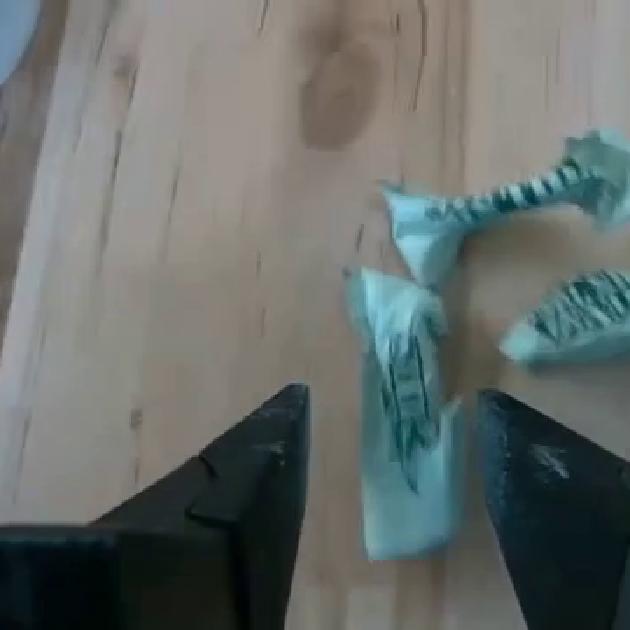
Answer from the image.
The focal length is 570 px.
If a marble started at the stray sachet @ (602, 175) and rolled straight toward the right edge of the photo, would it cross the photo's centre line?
no
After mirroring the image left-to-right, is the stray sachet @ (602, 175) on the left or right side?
left
